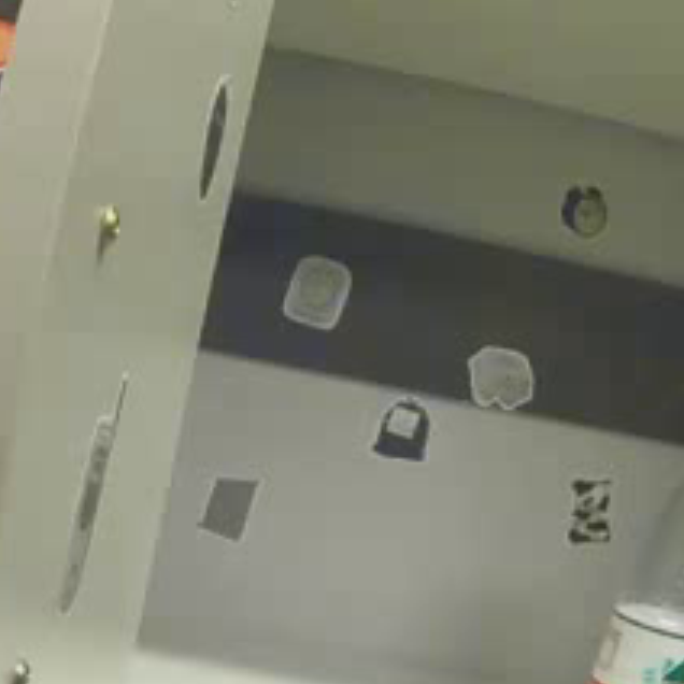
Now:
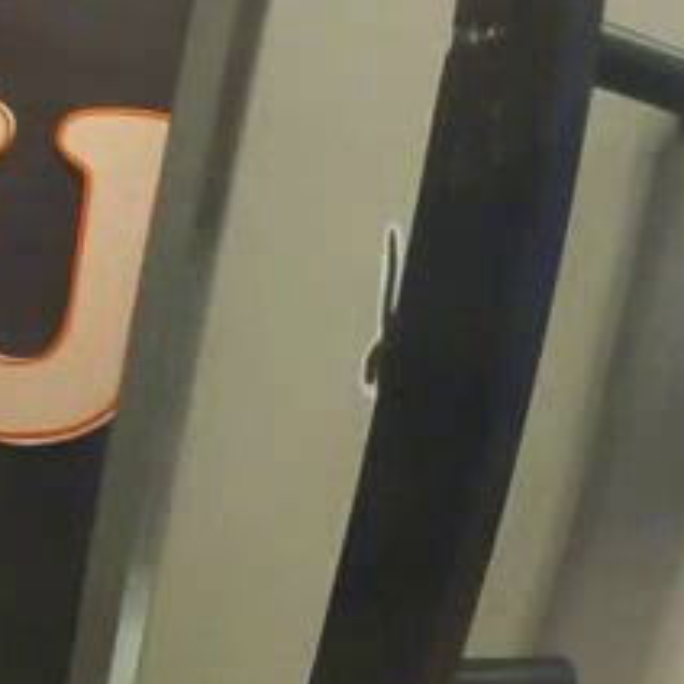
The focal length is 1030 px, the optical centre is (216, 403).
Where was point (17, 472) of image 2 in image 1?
out of view
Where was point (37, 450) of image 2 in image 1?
out of view
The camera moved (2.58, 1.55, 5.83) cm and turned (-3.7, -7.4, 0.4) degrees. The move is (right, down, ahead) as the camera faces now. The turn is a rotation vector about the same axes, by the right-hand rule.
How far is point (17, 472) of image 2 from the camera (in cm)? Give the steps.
In image 1: out of view, so can't triangulate
Depth by eye ≈ 80.5 cm
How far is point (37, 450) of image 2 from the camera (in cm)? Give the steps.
In image 1: out of view, so can't triangulate
Depth by eye ≈ 80.3 cm
